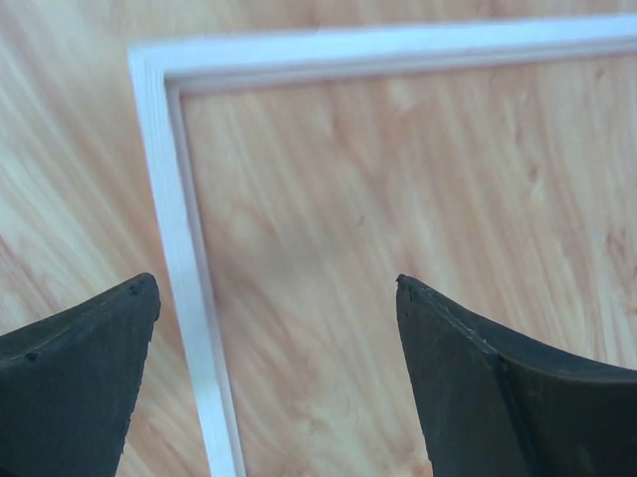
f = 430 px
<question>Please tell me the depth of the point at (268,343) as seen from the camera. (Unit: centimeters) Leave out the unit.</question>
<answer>25.4</answer>
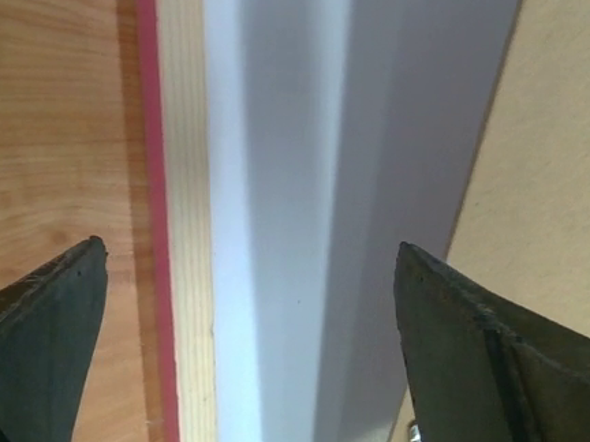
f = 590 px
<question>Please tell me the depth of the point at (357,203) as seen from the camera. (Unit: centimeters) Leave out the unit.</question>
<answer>23.5</answer>
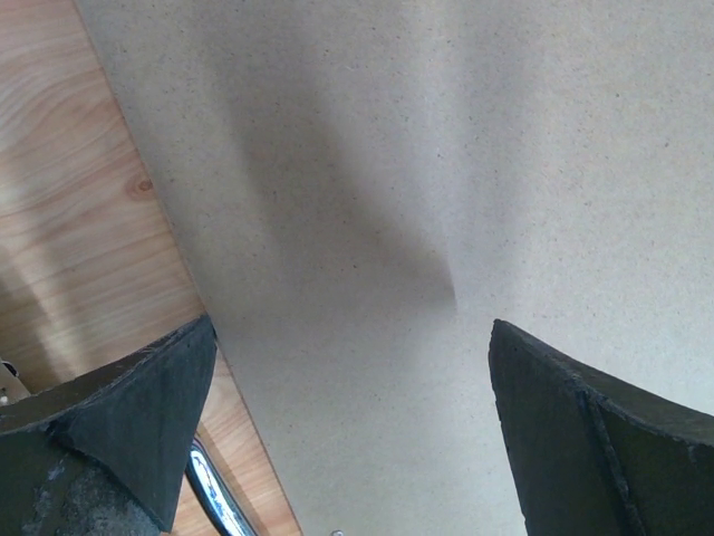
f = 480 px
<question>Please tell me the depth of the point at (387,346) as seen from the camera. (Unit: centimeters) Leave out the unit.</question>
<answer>16.7</answer>
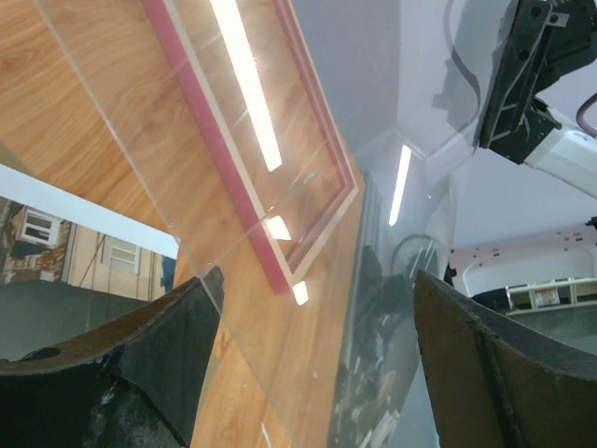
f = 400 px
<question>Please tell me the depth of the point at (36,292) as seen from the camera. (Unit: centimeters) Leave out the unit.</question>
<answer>21.8</answer>
